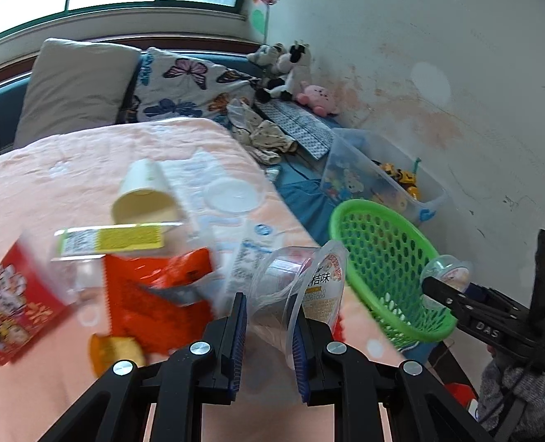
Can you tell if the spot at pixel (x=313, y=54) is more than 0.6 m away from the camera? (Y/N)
Y.
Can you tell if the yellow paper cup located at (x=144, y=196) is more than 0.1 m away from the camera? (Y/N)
Y.
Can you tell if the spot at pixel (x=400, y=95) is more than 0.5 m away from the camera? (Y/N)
Y.
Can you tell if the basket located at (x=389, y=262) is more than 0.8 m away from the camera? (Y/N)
N.
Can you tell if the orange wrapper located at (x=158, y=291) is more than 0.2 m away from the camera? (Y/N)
N.
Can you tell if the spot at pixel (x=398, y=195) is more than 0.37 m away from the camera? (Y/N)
Y.
